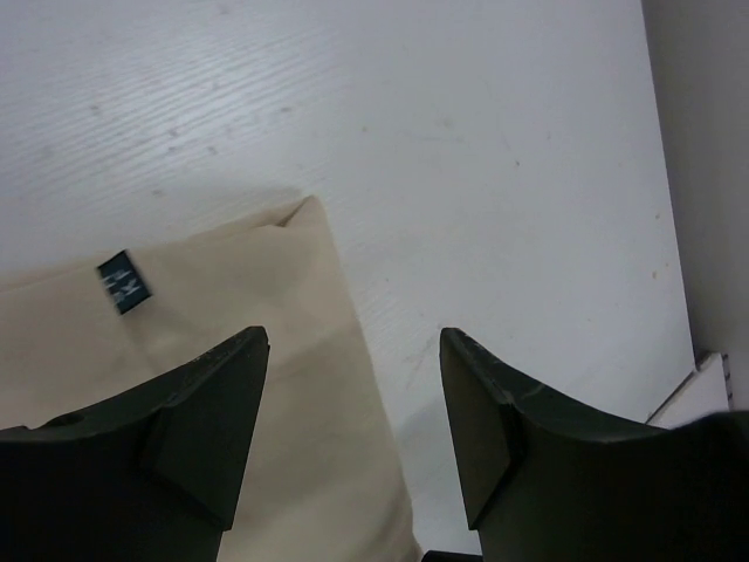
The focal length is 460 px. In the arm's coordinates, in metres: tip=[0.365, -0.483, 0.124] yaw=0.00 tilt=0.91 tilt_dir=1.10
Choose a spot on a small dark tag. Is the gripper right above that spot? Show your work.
Small dark tag: pixel (123, 281)
Where the gripper would land: (268, 301)
Gap right in the picture ≈ -0.066 m
Gap up in the picture ≈ 0.015 m
Picture right, in the arm's axes = (cos(yaw), sin(yaw)) = (cos(0.00), sin(0.00)) = (1.000, 0.000)
Picture up, in the arm's axes = (-sin(yaw), cos(yaw)) = (0.000, 1.000)
Move = gap right × picture right + gap up × picture up = -0.066 × (1.000, 0.000) + 0.015 × (0.000, 1.000) = (-0.066, 0.015) m
New position = tip + move = (0.365, -0.483) + (-0.066, 0.015) = (0.299, -0.468) m
Distance to move = √((-0.066)² + 0.015²) = 0.068 m
Lined up (within 0.02 m)? 0.068 ≥ 0.02, so no
